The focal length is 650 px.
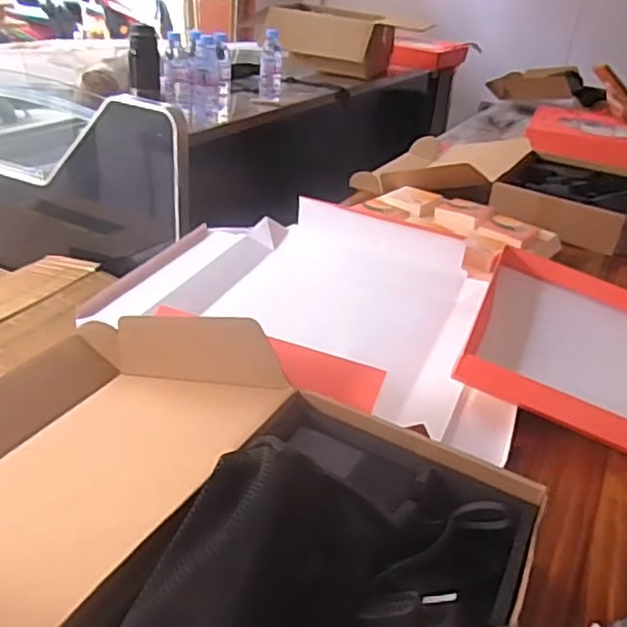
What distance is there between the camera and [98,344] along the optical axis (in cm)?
80.7

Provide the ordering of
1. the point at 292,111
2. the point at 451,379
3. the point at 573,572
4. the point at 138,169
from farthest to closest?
the point at 138,169 > the point at 292,111 > the point at 451,379 > the point at 573,572

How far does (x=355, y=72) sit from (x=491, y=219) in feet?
3.779

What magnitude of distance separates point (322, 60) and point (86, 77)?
0.944 meters

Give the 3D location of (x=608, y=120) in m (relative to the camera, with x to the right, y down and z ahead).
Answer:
(0.957, -0.626, 2.108)

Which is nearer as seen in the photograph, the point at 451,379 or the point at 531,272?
the point at 451,379

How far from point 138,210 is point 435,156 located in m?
1.378

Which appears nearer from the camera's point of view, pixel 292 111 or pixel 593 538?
pixel 593 538

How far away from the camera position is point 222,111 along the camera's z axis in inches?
64.21

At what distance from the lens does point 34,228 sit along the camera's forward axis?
1.998 metres

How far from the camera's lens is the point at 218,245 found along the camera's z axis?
3.533 feet

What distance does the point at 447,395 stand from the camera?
0.801m

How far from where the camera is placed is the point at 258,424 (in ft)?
2.092

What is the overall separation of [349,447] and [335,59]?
6.052 feet

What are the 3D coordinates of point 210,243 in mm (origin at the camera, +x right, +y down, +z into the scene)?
(-172, -116, 1085)

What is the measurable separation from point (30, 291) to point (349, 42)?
132.6 centimetres

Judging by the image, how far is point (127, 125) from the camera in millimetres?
2616

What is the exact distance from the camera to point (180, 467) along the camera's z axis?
598mm

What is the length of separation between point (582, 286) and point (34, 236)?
5.169 feet

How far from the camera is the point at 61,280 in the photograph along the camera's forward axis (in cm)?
153.8

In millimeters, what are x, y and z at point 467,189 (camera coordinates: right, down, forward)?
(319, -258, 1351)

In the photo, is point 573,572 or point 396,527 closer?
point 396,527

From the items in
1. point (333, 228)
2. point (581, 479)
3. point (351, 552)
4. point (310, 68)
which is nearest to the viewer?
point (351, 552)
